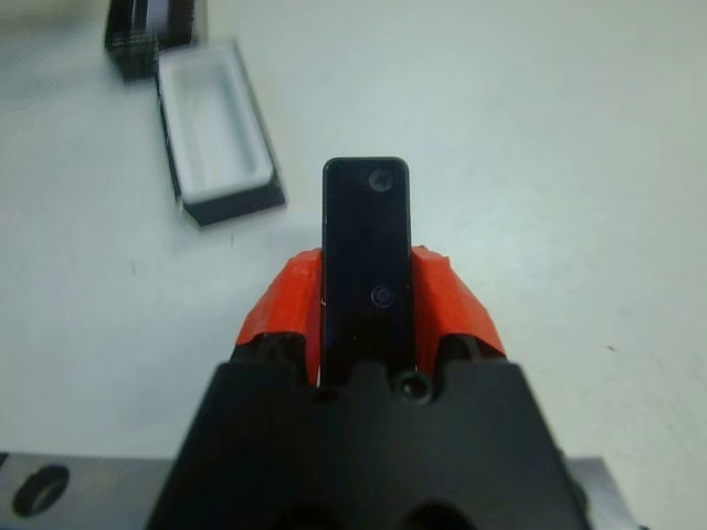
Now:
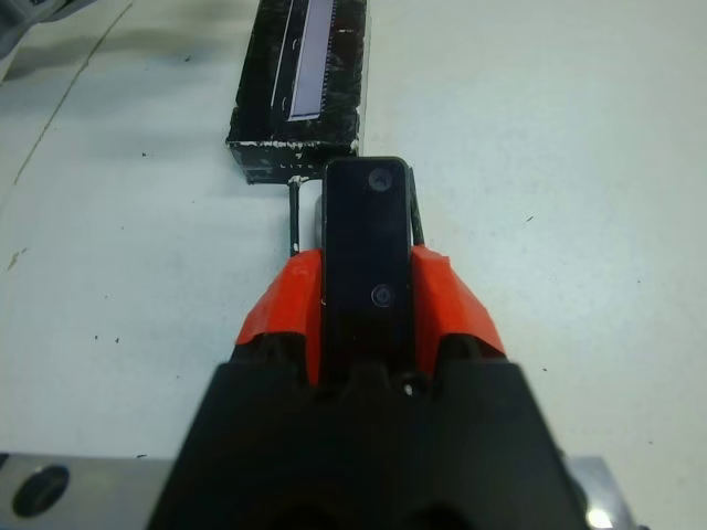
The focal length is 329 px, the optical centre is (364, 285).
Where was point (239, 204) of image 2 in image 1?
[122, 109]
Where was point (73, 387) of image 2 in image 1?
[12, 239]
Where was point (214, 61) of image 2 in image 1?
[87, 32]
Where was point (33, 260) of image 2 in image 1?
out of view
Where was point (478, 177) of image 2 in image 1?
[294, 66]
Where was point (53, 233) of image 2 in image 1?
out of view
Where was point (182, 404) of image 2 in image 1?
[103, 227]
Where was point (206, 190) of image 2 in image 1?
[94, 105]
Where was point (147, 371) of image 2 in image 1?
[70, 215]
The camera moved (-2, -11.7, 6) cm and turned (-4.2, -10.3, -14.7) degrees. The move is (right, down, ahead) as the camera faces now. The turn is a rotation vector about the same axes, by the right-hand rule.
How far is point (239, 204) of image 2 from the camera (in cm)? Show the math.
Same point in image 1: (122, 109)
Lens distortion: small
With the camera's turn undone = (122, 109) rotated by (4.2, 10.3, 14.7) degrees = (245, 49)
Parallax in y = 49 - 204 = -155 px
Pixels from centre = 49 - 285 = -236 px
Depth = (focal length * move down - pixels from centre * move ahead) / parallax = (329 * (-11.7) - (-236) * 6) / (-155) = (-3849.3 - (-1416)) / (-155) = -2433.3 / (-155) = 15.7 cm
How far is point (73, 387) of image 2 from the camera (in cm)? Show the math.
Same point in image 1: (12, 239)
Lens distortion: too large to triangulate
Estimated depth: about 12.8 cm
